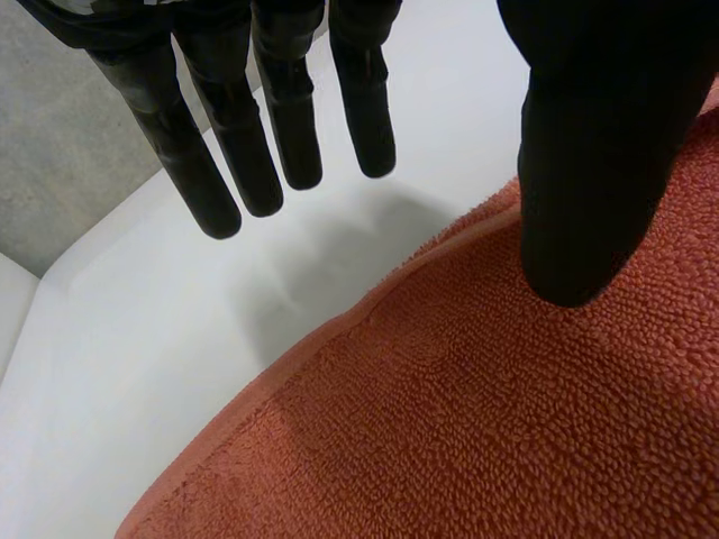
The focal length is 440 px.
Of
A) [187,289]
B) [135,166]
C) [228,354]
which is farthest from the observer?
[135,166]

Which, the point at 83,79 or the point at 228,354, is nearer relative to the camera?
the point at 228,354

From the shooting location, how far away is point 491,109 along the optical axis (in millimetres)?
230

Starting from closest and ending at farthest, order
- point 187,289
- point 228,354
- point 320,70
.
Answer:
1. point 228,354
2. point 187,289
3. point 320,70

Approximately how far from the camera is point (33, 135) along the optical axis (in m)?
0.49

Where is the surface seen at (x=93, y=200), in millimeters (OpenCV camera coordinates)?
(-329, -90, 540)

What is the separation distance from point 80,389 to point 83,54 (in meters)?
0.40

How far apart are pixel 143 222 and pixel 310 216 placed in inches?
9.42

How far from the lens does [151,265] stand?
328 mm

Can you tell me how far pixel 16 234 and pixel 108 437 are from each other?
17.28 inches

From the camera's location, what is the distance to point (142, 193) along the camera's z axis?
52.1 centimetres

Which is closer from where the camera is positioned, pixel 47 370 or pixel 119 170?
pixel 47 370

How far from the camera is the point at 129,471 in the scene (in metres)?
0.19

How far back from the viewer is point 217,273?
0.857ft

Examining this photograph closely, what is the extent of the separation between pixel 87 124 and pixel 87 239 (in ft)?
0.44

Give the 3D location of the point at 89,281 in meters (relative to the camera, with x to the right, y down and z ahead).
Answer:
(-0.240, 0.007, 0.388)

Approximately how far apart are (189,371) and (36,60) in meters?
0.46

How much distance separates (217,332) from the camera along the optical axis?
218 mm

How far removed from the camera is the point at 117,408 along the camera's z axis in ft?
0.74

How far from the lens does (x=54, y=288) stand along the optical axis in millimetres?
451

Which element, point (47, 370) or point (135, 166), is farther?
point (135, 166)

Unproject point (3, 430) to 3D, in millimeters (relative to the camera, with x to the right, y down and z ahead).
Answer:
(-234, 103, 287)

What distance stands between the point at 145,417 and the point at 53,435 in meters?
0.08
